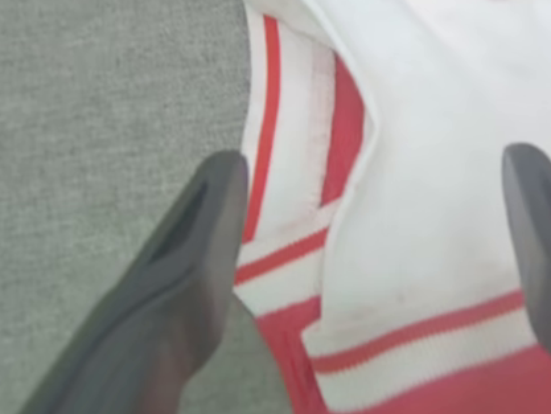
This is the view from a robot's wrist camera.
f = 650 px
Estimate how far from the lens pixel column 124, row 308 is. Give it in centimetres. -> 8.1 cm
So how far away from us is pixel column 38, row 263 in this picture in centimetres? -> 16.4 cm
Say how far pixel column 38, row 263 is from pixel column 456, row 265. Give it in centimetres. -> 9.5 cm
How far does the camera sit from pixel column 85, row 209 in centimetres? -> 16.8 cm
